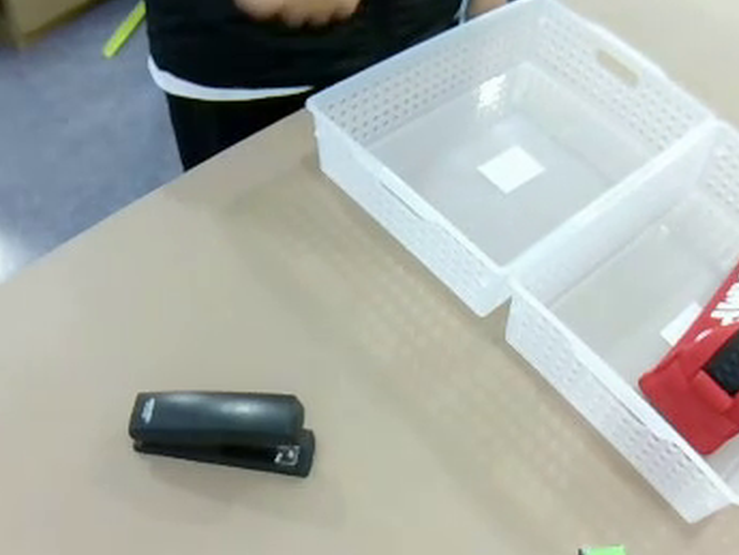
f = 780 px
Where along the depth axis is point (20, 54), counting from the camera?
2.168m
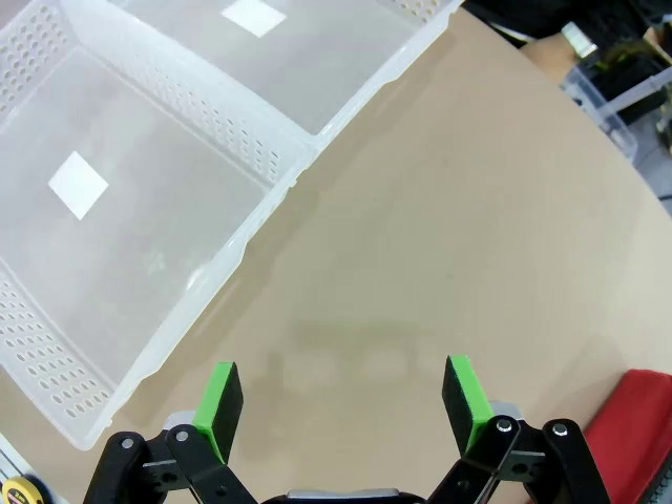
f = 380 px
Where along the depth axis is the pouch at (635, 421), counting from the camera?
0.239m
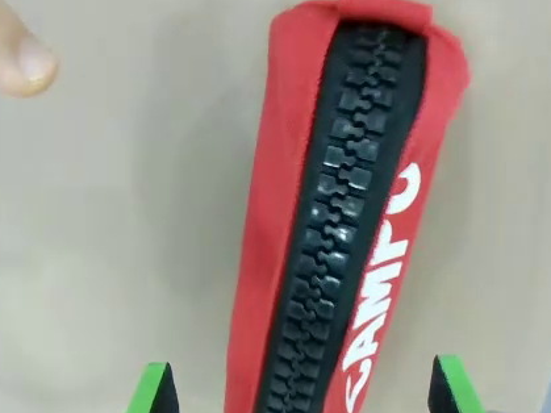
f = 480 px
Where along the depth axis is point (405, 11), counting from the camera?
0.133m
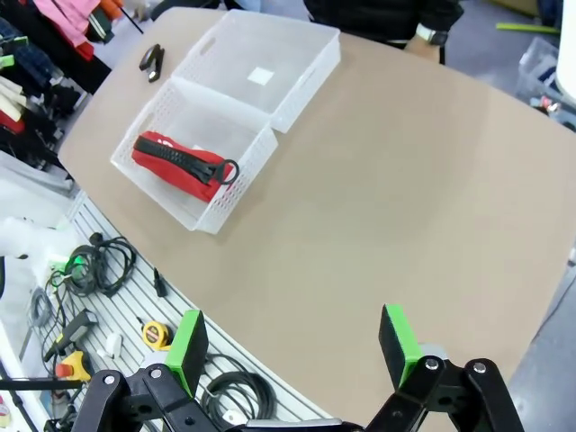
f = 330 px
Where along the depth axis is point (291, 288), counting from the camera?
0.483m
